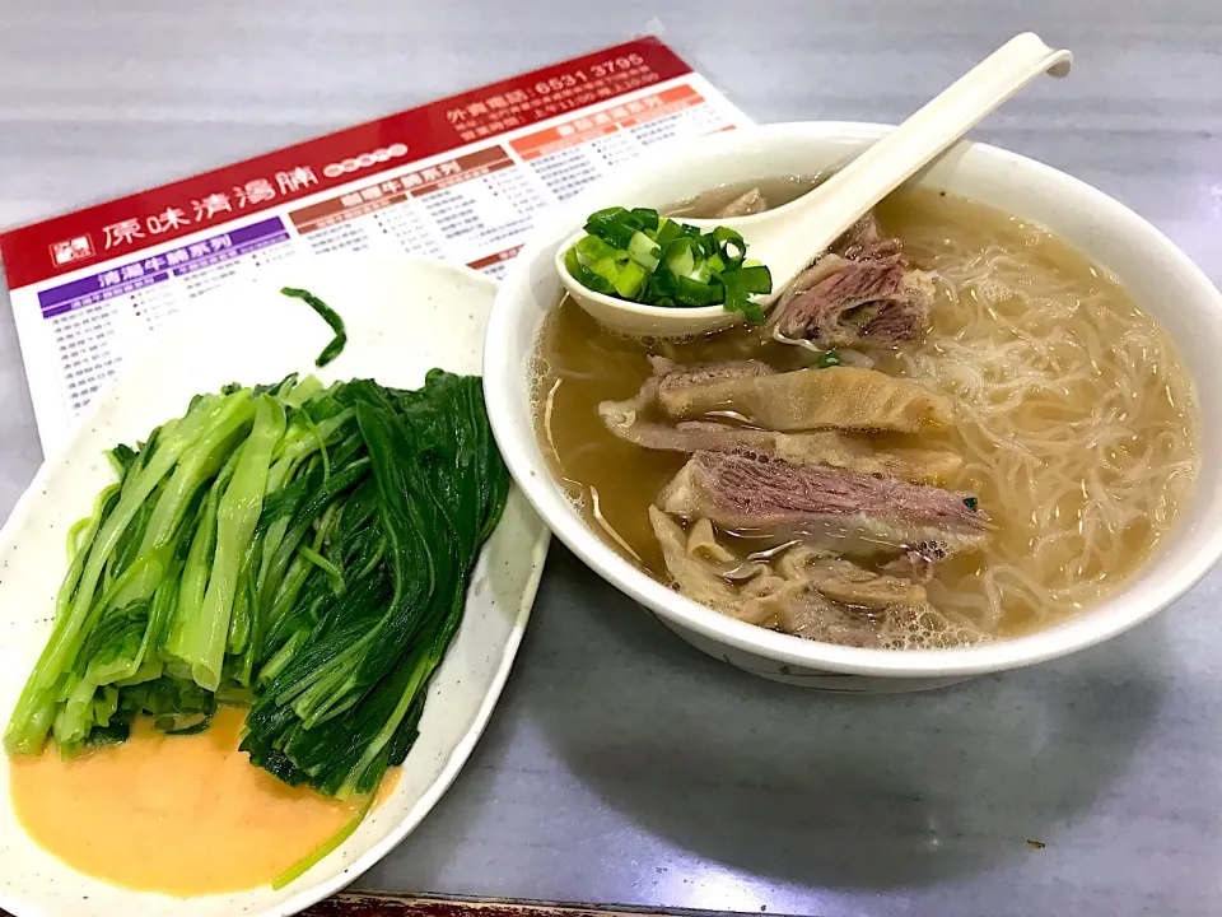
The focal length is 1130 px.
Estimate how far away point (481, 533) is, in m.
0.27
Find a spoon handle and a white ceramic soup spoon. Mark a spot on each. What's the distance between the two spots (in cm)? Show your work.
Spoon handle: pixel (931, 134), depth ≈ 26.2 cm
White ceramic soup spoon: pixel (835, 196), depth ≈ 26.0 cm
Offset in the image plane ≈ 2.7 cm
Depth offset = 26.2 − 26.0 = 0.2 cm
Straight-line distance = √(offset in the image plane² + depth offset²) = √(2.7² + 0.2²) = 2.7 cm
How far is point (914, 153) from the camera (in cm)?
26.1
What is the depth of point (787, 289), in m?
0.26
